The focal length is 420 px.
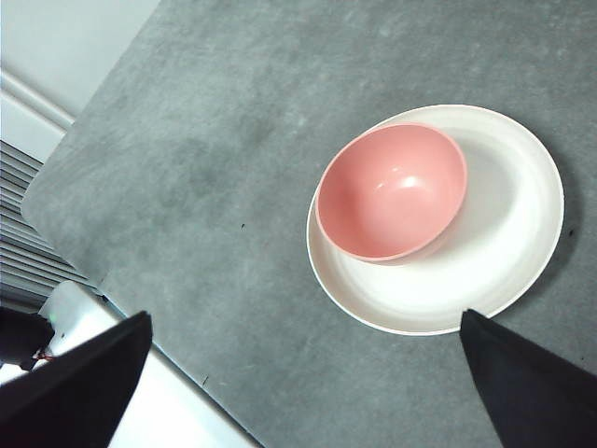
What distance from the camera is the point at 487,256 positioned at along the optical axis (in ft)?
1.055

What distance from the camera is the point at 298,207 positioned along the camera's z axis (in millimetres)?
431

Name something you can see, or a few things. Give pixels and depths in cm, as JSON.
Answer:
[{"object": "plate", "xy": [504, 243], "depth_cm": 31.9}, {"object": "bowl", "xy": [392, 191], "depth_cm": 38.4}]

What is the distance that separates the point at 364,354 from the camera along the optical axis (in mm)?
338

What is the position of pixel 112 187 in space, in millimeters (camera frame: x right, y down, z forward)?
(-277, -51, 605)

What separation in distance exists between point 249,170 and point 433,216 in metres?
0.223

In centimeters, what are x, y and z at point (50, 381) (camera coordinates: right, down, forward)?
(-5.0, 3.1, 8.3)

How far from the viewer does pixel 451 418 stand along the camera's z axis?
0.291 m

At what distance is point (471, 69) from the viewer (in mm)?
398

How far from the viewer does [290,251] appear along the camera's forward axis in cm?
41.4

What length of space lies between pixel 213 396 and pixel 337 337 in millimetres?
132

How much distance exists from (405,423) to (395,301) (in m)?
0.088

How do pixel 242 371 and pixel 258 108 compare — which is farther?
pixel 258 108

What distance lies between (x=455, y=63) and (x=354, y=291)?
0.242 meters

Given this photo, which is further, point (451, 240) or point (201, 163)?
point (201, 163)

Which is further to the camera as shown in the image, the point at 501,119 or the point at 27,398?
the point at 501,119

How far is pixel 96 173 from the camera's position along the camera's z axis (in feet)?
2.108

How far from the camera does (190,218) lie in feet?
1.639
